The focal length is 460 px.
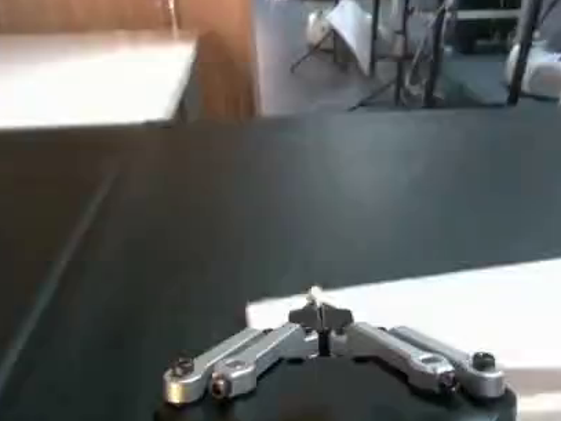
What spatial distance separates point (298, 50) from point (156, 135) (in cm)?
362.6

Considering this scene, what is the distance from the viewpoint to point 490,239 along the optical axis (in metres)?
0.397

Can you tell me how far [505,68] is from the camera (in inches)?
125.77

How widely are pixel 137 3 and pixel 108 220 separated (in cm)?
92.1

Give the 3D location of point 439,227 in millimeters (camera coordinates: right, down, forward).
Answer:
(147, 15, 417)

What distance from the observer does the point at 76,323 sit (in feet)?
1.142

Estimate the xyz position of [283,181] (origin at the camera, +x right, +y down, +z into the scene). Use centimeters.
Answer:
(0.4, -3.2, 50.2)

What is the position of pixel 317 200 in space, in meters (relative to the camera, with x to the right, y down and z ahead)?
(0.039, -0.010, 0.466)

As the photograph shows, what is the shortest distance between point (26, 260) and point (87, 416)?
188 mm

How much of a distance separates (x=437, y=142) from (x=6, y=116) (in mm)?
642

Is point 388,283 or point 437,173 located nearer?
point 388,283

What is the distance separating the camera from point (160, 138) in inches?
24.01

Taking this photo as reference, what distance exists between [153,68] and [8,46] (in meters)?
0.485

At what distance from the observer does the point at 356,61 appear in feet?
11.943

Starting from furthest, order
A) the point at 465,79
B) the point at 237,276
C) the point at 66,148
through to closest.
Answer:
the point at 465,79 > the point at 66,148 > the point at 237,276

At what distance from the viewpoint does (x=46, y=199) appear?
50.0 cm

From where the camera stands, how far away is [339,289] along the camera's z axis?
35.9cm

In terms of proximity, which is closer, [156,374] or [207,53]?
[156,374]

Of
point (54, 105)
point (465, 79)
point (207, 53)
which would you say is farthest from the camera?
point (465, 79)

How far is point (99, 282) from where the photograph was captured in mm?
386

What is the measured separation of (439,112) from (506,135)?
0.332ft

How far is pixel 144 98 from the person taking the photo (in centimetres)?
74.6

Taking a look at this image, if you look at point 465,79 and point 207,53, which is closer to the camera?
point 207,53
